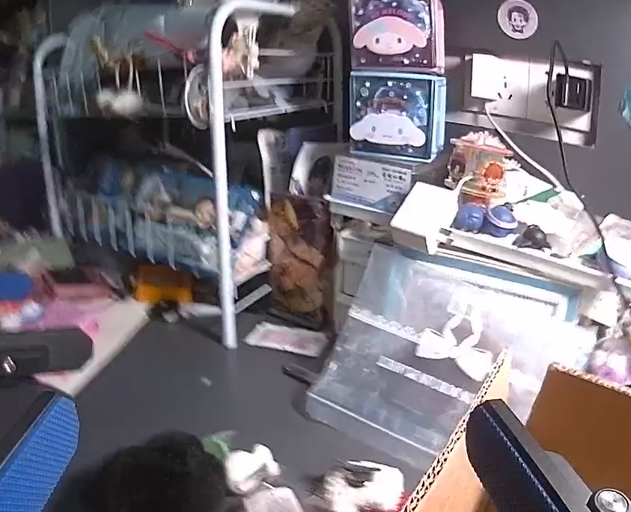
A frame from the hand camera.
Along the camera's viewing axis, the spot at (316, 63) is 58.7 centimetres out.
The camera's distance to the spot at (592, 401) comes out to 18.3 centimetres.
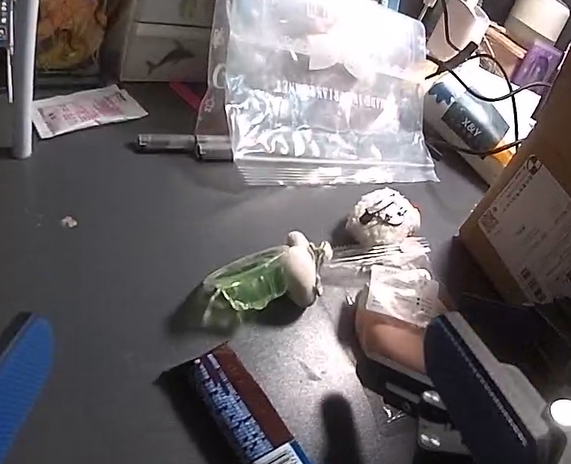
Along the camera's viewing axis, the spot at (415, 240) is 30.6 centimetres out.
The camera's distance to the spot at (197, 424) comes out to 19.1 centimetres.
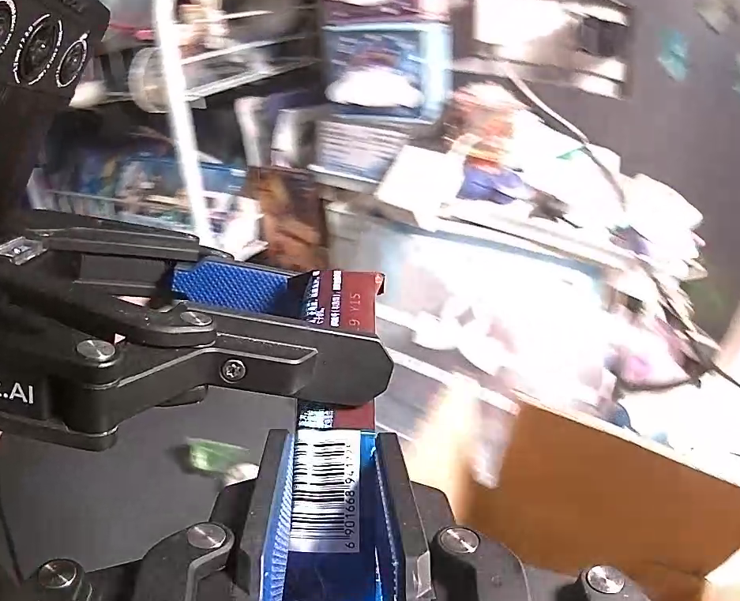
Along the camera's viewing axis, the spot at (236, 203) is 48.8 centimetres out.
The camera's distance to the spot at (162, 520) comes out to 32.2 centimetres.
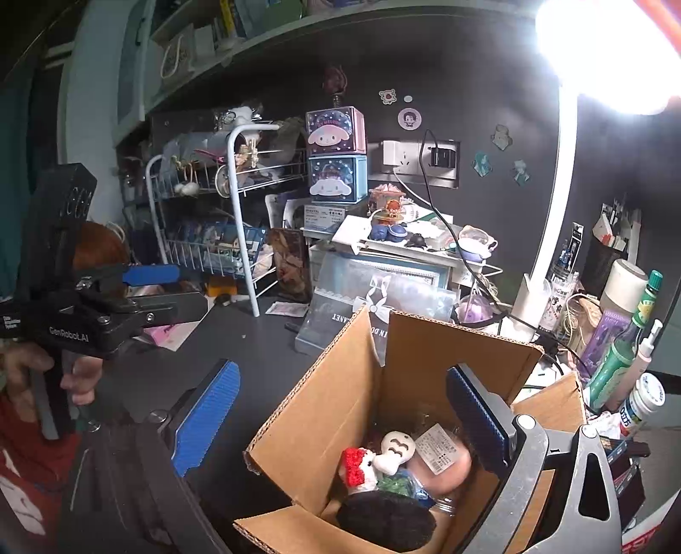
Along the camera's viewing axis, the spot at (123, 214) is 63.8 centimetres out.
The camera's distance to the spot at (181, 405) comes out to 7.2 centimetres.
